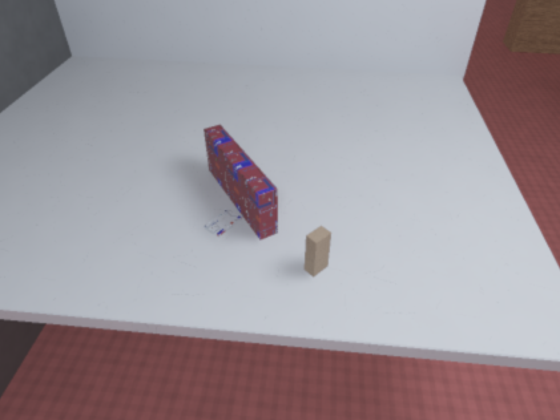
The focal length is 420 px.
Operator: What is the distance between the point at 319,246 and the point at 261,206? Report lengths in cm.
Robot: 12.3 centimeters
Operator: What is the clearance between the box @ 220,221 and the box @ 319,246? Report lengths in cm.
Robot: 16.4 centimeters
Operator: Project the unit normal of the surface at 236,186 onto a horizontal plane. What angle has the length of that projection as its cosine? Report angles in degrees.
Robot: 0°
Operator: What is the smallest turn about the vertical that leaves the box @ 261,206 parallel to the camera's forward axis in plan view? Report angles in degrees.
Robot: 30°
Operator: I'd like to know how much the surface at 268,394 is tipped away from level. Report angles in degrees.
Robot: 0°
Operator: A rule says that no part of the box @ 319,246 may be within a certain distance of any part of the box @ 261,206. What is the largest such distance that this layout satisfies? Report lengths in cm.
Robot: 9.2 centimeters
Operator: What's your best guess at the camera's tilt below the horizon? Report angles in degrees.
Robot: 42°
